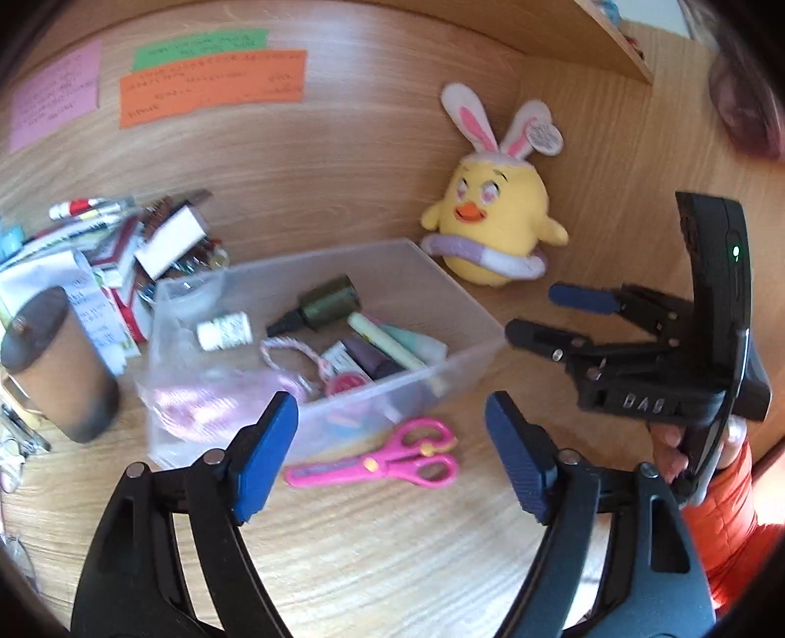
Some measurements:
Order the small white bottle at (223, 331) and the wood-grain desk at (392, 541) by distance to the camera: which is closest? the wood-grain desk
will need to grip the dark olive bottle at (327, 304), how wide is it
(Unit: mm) About 35 millimetres.
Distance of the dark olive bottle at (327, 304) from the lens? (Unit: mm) 275 millimetres.
